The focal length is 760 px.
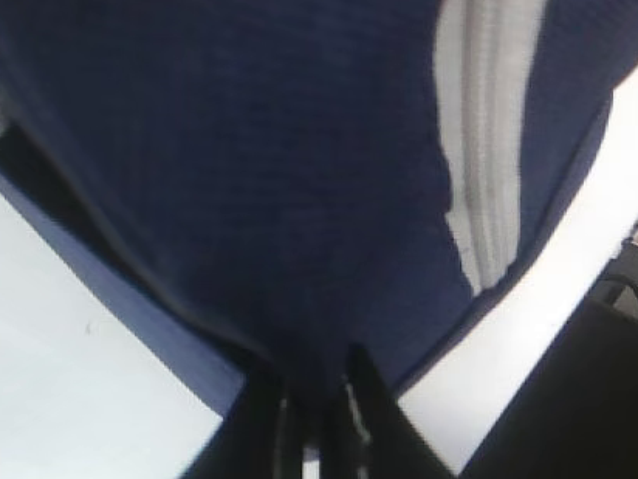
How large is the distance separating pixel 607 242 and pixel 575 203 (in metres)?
0.021

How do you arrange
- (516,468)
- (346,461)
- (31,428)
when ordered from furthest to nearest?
(516,468)
(31,428)
(346,461)

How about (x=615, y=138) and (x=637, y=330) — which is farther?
(x=637, y=330)

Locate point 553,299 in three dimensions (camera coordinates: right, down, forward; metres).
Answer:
(0.096, 0.024, 0.317)

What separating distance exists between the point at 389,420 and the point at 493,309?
0.225 m

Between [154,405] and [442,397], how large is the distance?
0.370 feet

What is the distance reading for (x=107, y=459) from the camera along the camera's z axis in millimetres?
290

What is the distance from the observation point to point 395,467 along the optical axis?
0.273 ft

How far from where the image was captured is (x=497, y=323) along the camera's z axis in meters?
0.313

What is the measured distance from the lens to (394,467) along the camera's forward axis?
83 mm

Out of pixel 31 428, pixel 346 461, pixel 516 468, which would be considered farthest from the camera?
pixel 516 468

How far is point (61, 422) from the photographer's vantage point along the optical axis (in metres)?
0.288

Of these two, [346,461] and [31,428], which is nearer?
[346,461]

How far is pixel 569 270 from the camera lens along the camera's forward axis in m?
0.318

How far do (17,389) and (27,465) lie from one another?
28 mm

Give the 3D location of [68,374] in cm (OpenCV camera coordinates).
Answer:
(-9.4, 5.1, 28.8)

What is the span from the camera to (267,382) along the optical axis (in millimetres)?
102

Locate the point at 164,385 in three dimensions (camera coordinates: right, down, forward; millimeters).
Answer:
(-59, 55, 293)

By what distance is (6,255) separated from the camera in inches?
11.21

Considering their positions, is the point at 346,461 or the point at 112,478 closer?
the point at 346,461

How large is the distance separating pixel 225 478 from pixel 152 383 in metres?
0.220

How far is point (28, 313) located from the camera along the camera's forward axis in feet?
0.939

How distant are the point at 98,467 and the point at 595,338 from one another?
0.571m
